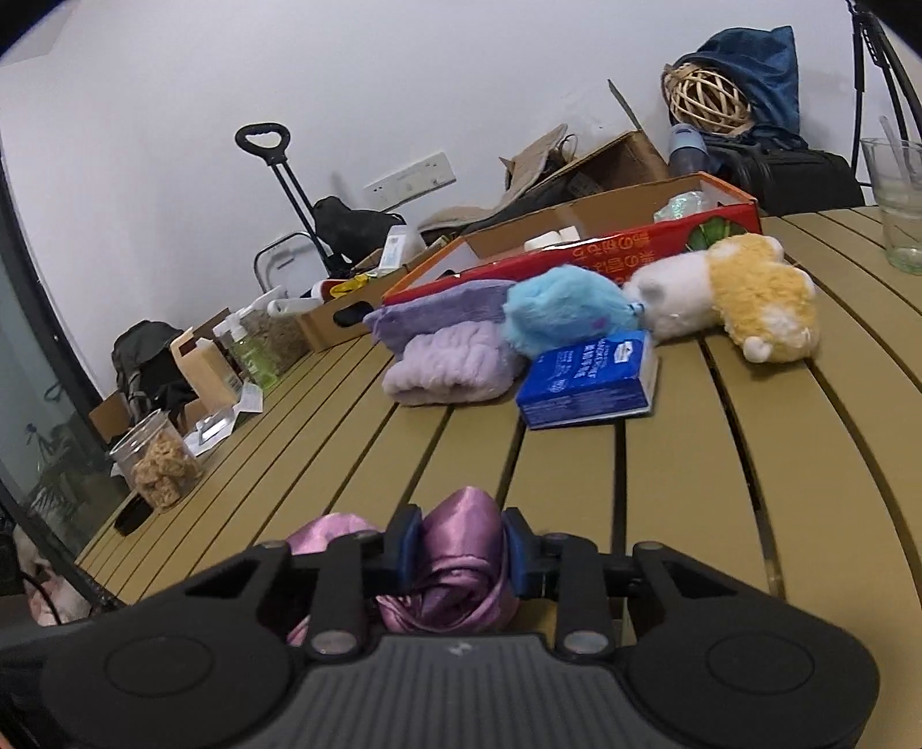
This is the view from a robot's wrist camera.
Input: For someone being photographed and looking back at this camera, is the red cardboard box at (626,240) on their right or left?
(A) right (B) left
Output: B
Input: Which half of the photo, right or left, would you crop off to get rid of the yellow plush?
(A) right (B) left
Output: A
